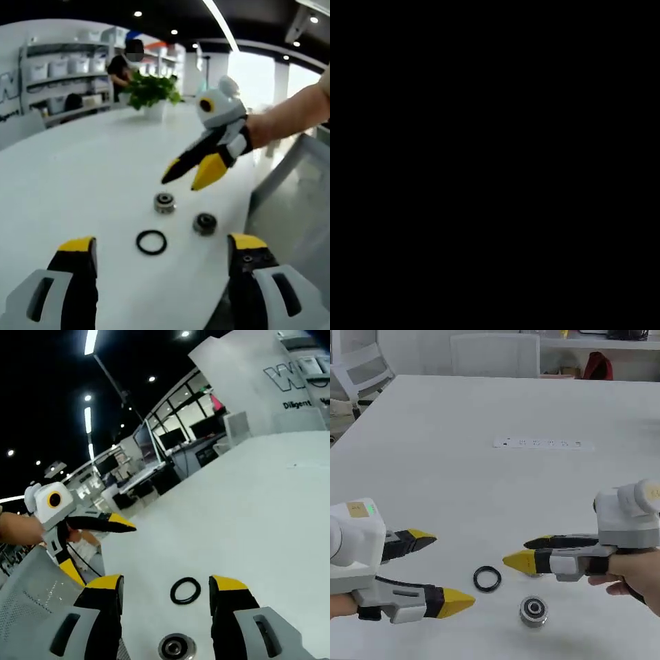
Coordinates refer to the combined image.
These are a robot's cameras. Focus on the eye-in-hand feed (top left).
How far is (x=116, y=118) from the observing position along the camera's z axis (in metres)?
0.976

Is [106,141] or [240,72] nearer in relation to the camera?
[106,141]

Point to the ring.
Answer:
[150, 243]

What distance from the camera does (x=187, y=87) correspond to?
4781 millimetres

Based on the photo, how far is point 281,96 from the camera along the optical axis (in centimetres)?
360.2

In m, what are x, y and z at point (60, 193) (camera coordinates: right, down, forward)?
(-0.248, 0.066, 0.305)

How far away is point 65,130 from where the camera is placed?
0.788 m

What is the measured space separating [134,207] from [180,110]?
1.198 m

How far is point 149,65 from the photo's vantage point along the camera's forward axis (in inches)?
120.68

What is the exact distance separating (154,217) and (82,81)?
2868 mm

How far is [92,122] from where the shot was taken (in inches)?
36.12

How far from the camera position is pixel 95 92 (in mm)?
2475

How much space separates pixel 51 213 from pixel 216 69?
18.495ft

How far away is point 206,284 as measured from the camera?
6.17 inches

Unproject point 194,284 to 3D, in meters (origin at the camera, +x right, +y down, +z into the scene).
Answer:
(0.041, 0.157, 0.158)

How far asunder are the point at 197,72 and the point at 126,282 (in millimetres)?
5490

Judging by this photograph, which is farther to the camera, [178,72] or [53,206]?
[178,72]

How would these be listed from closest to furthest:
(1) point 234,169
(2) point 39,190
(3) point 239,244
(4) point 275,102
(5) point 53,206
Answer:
(3) point 239,244
(5) point 53,206
(2) point 39,190
(1) point 234,169
(4) point 275,102
